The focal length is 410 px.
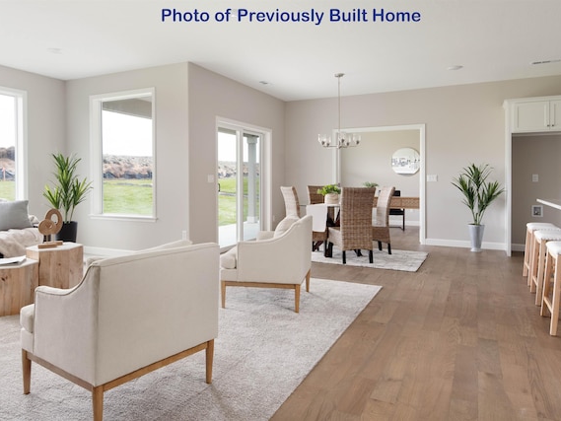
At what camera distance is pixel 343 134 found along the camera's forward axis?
6570mm

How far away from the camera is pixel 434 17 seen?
386 centimetres

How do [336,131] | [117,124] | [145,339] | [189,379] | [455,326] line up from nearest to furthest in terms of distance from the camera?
1. [145,339]
2. [189,379]
3. [455,326]
4. [117,124]
5. [336,131]

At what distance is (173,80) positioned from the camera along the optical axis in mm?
5520

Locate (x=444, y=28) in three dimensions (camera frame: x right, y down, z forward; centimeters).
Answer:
(168, -188, 415)

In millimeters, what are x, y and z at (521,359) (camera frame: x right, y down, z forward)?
(1465, 906, 2442)

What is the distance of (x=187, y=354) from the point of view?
2079mm

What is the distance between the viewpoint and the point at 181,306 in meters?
1.97

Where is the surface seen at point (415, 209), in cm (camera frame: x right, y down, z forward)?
(304, -2, 910)

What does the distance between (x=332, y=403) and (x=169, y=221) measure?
416cm

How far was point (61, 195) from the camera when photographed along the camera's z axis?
586cm

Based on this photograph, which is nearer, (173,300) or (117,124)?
(173,300)

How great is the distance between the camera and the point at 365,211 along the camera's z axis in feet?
16.9

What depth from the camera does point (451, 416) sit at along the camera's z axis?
1.85 metres

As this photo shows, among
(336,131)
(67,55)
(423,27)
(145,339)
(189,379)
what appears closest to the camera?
(145,339)

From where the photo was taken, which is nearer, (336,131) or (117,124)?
(117,124)

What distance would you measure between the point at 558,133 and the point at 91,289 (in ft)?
21.9

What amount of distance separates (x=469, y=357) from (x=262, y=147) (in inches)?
224

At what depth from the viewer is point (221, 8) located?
3730 millimetres

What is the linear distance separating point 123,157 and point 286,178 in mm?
3181

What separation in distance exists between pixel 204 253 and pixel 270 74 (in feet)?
15.0

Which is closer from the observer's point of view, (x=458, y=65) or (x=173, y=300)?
(x=173, y=300)

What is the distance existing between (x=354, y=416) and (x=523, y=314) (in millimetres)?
2180
